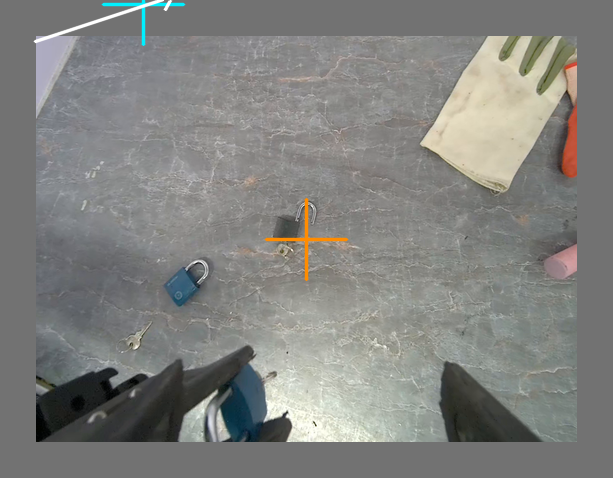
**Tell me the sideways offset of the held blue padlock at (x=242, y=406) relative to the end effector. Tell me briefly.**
27 millimetres to the left or so.

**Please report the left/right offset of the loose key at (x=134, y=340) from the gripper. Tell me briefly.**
It's 246 millimetres to the left.

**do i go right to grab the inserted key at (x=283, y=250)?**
Nope.

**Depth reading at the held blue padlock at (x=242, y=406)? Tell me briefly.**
It's roughly 114 millimetres from the lens.

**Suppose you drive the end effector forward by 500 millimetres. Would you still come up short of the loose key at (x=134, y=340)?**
Nope.

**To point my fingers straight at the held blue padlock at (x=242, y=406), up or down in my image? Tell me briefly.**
Down, toward the held blue padlock at (x=242, y=406).

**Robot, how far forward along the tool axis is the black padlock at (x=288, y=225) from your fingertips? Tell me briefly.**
Estimated 283 millimetres.

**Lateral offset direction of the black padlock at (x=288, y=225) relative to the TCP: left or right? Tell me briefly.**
Confirmed: left.

